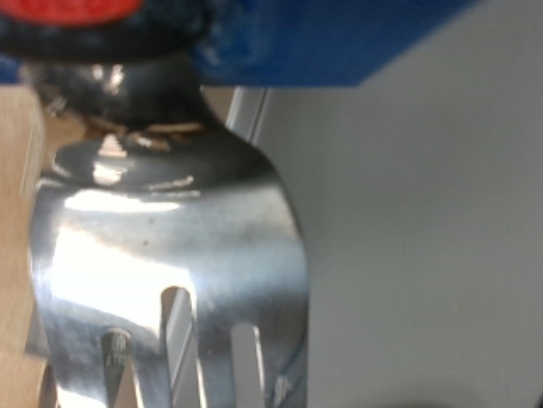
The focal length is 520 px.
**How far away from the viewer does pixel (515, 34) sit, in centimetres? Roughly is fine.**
It's 18 centimetres away.

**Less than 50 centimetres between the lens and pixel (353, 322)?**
yep

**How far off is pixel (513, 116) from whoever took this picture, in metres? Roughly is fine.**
Close to 0.19 metres.

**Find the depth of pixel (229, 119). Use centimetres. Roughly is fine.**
The camera is 16 centimetres from pixel (229, 119).

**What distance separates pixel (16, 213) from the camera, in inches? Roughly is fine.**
16 inches or so.

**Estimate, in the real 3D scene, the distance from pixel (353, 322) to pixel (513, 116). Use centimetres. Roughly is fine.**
Best guess: 10 centimetres.

